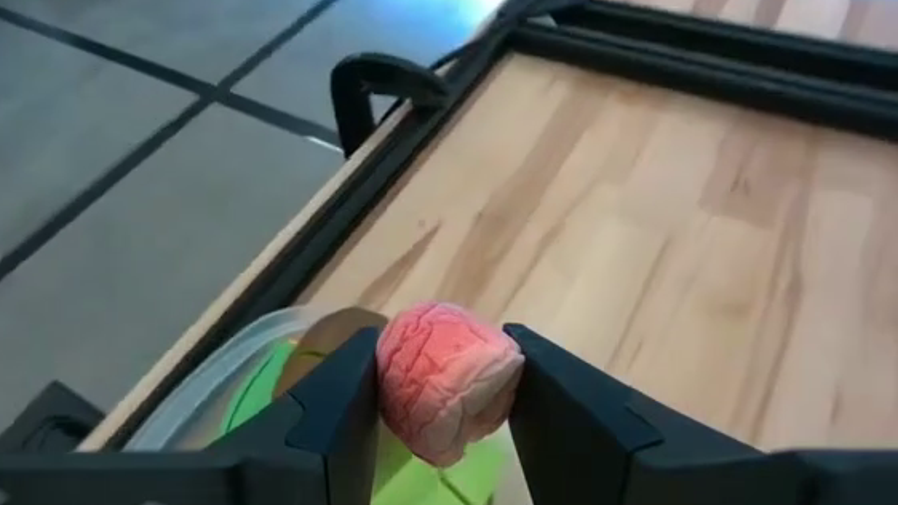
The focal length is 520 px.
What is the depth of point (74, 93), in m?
2.034
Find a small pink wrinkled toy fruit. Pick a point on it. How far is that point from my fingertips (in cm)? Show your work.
Where the fingertips would meet: pixel (439, 350), depth ~ 11.0 cm
Small pink wrinkled toy fruit: pixel (448, 358), depth ~ 8.5 cm
Forward = object depth - fingertip depth = 8.5 - 11.0 = -2.5 cm
Right of the fingertips ~ -0.1 cm
Down from the fingertips ~ -0.3 cm
Total distance = sqrt(forward**2 + right**2 + down**2) = sqrt((-2.5)**2 + (-0.1)**2 + (-0.3)**2) = 2.5 cm
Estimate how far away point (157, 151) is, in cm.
173.7
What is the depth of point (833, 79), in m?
0.359
